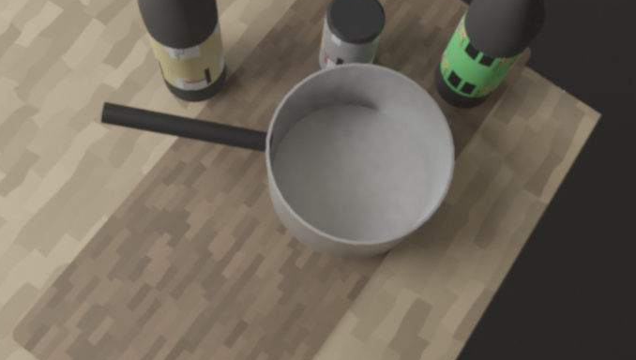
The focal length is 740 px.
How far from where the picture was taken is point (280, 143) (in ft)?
2.927

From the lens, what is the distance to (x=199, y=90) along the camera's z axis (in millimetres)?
869

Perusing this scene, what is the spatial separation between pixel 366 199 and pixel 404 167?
6.2 cm

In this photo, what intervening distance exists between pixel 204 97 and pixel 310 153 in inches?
5.62

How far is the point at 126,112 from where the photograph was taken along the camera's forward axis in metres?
0.747

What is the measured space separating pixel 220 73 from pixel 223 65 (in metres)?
0.010

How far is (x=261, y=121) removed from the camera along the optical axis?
0.902 m

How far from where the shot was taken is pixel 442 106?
923 millimetres

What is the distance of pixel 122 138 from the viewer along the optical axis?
888mm

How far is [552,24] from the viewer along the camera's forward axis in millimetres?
1866

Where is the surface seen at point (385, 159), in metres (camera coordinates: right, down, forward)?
(0.081, -0.024, 0.895)

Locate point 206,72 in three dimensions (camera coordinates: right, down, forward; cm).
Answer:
(-12.4, -12.0, 83.3)

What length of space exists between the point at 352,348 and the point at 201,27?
0.390m

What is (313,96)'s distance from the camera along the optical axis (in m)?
0.853

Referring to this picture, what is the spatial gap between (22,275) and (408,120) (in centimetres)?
47.5

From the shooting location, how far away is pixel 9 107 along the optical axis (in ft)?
2.917

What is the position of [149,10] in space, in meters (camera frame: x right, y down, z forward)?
(-0.161, -0.162, 0.713)
